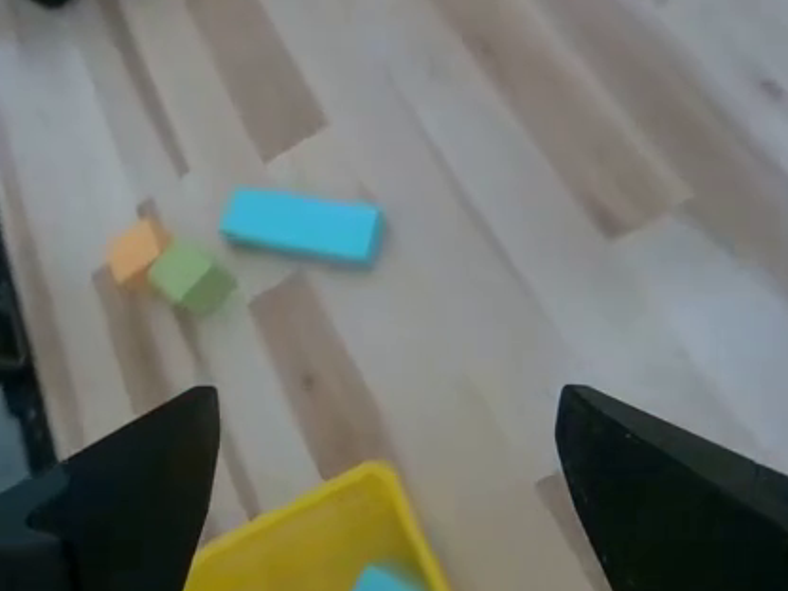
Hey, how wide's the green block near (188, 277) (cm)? 4.1cm.
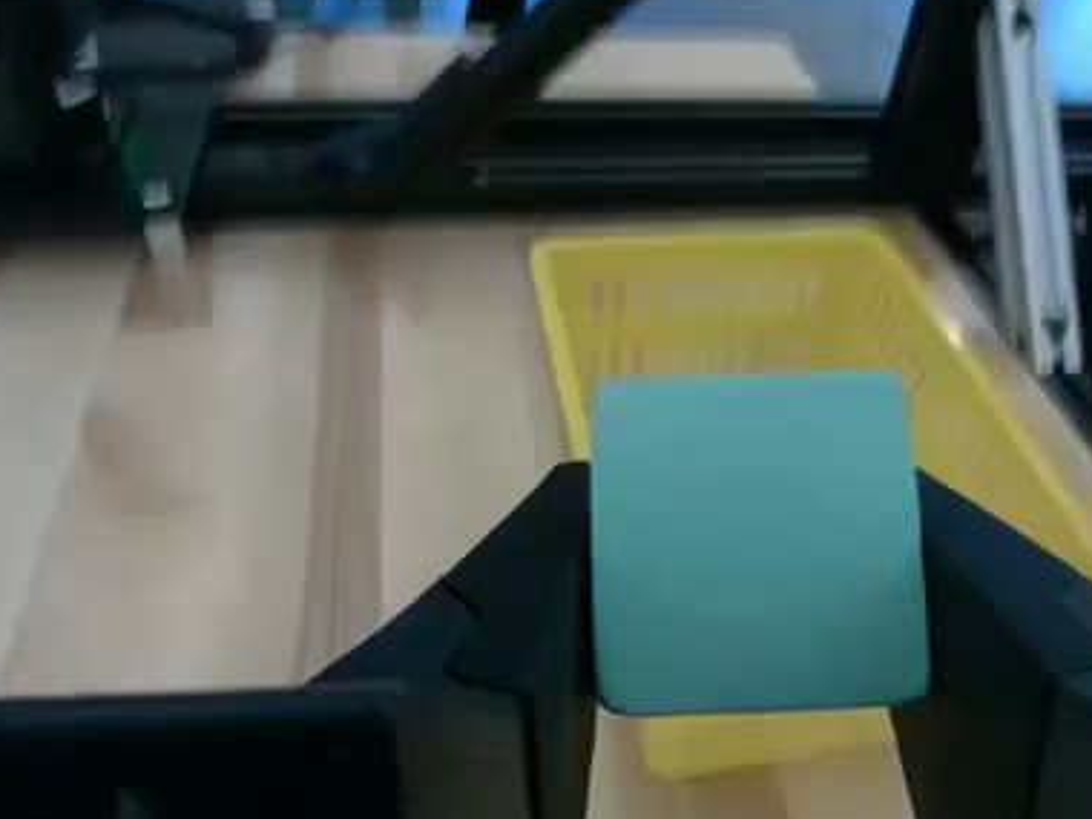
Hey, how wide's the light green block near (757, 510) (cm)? 2.9cm.
